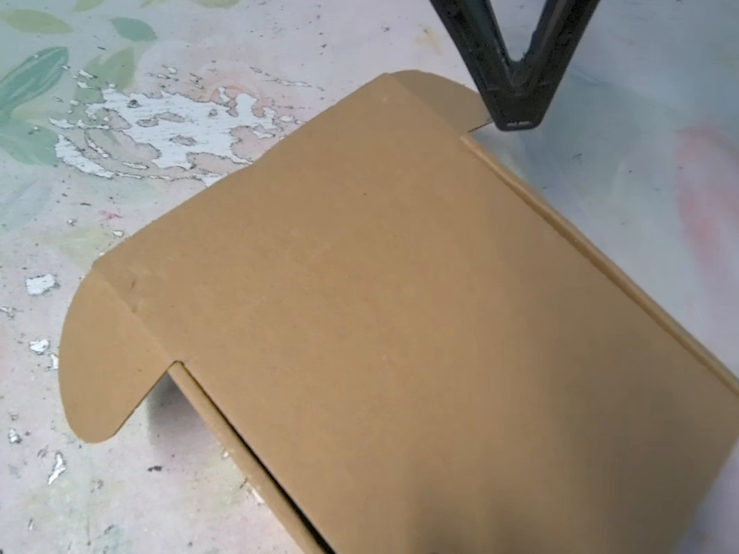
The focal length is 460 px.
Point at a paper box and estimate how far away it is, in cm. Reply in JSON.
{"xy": [451, 394], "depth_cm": 16.0}
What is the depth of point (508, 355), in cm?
16.8
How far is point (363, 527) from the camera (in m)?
0.14
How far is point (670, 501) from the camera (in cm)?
15.8
